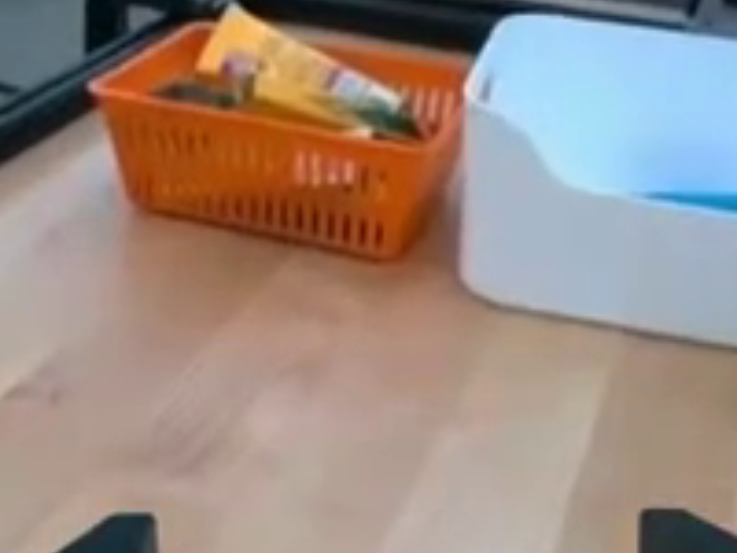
### Camera-to-spot at (315, 197) range (inches)? Return JSON.
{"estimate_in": 19.3}

### Camera-to-spot at (643, 68) range (inches)? Return JSON.
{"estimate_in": 21.5}

### Camera-to-spot at (307, 381) range (inches)? Return JSON.
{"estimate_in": 16.4}

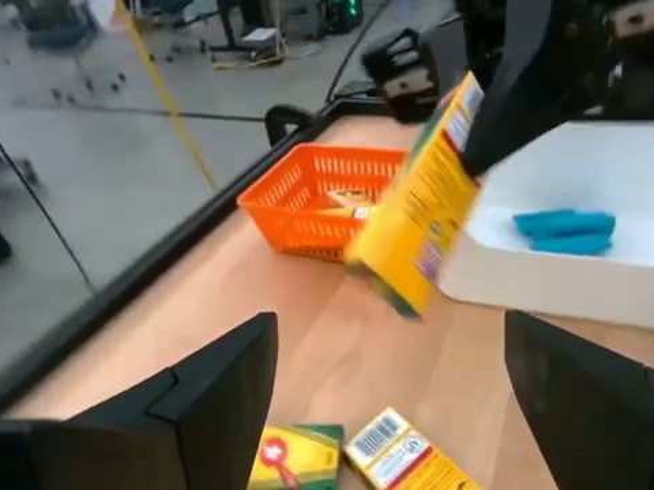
### Camera-to-spot at (645, 153) range (inches)? Return JSON.
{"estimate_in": 12.5}

### Camera-to-spot at (593, 291) range (inches)? Return JSON.
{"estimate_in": 10.4}

### Camera-to-spot at (161, 211) range (inches)? Return JSON.
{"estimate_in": 88.7}

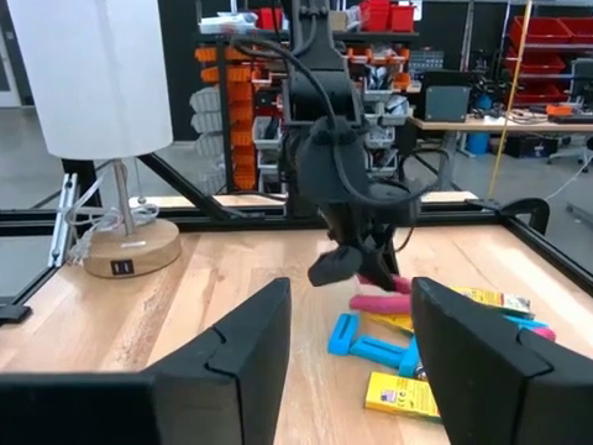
### Camera-to-spot at (504, 347) range (inches)? Return JSON.
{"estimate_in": 2.6}

### Camera-to-spot at (355, 61) range (inches)? Return JSON.
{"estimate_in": 82.9}

### Camera-to-spot at (365, 31) range (inches)? Return JSON.
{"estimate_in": 82.1}

